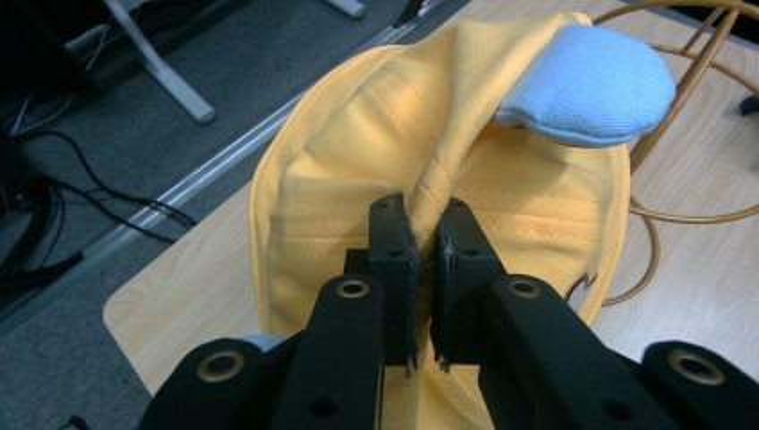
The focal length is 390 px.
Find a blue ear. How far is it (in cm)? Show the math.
Pixel: (591, 95)
Edge pixels: (529, 69), (664, 110)
Apparent size = sqrt((664 - 529)**2 + (110 - 69)**2) = 141 px
Actual size ~ 3.3 cm
Depth = focal length * actual size / apparent size = 390 * 3.3 / 141 = 9.1 cm
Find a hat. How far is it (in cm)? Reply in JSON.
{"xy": [480, 115], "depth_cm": 10.2}
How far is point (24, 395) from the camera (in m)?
1.013
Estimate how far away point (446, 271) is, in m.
0.081
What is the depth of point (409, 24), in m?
1.555
